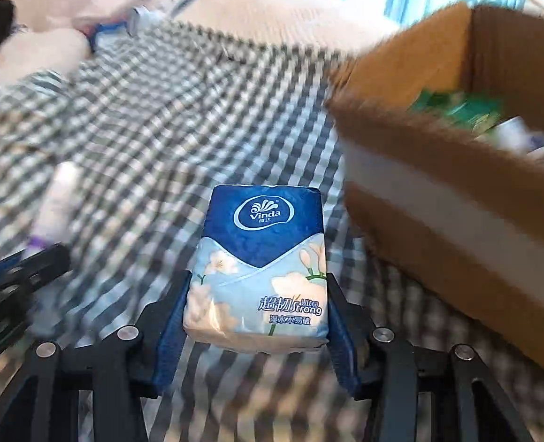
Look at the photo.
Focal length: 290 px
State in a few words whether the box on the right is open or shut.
Open at the top
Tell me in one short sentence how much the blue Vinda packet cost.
The photo doesn't show what the packet cost, so I can't tell.
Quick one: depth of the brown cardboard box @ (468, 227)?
The camera is 98 mm from the brown cardboard box @ (468, 227).
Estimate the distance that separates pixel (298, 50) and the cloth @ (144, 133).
Somewhere around 230 mm.
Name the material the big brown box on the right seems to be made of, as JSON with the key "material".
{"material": "cardboard"}
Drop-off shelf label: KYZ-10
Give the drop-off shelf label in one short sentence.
The drop-off shelf label is KYZ-10.
